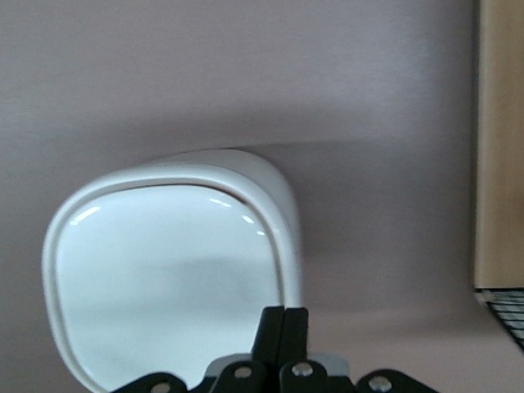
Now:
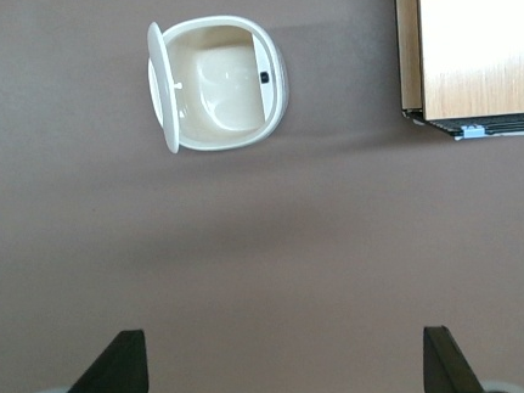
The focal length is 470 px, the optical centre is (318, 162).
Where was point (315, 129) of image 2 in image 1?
[332, 303]
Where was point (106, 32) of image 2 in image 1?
[6, 130]
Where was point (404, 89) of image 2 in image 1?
[480, 257]
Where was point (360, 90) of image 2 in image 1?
[408, 249]
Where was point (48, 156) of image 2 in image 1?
out of view
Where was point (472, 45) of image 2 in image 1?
out of view
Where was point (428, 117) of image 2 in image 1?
out of view
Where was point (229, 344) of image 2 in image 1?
out of view
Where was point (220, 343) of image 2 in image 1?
out of view
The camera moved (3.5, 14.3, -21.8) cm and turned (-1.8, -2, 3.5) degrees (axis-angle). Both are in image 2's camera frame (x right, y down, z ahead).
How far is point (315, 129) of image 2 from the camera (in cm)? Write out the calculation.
In image 1: (332, 303)
Lens distortion: small
With the camera's turn undone = (332, 303) rotated by (1.8, 2, -3.5) degrees = (356, 286)
Parallax in y = 286 - 129 = 157 px
Pixels from centre = 286 - 162 = 124 px
Depth = (focal length · move down - pixels from centre · move ahead) / parallax = (470 · 14.3 - 124 · (-21.8)) / 157 = (6721 - (-2703.2)) / 157 = 9424.2 / 157 = 60.0 cm
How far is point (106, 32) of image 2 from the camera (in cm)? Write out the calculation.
In image 1: (6, 130)
Lens distortion: small
With the camera's turn undone = (6, 130) rotated by (1.8, 2, -3.5) degrees = (27, 134)
Parallax in y = 134 - 32 = 102 px
Pixels from centre = 134 - 162 = -28 px
Depth = (focal length · move down - pixels from centre · move ahead) / parallax = (470 · 14.3 - (-28) · (-21.8)) / 102 = (6721 - 610.4) / 102 = 6110.6 / 102 = 59.9 cm
